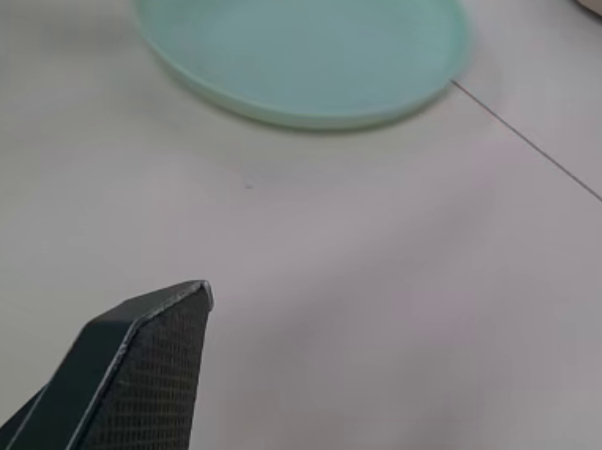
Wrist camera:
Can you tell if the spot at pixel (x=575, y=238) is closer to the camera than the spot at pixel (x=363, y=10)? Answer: yes
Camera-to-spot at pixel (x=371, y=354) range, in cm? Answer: approximately 23.9 cm
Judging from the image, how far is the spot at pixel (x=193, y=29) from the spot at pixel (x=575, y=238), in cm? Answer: approximately 23.2 cm
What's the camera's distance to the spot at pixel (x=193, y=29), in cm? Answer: approximately 35.2 cm
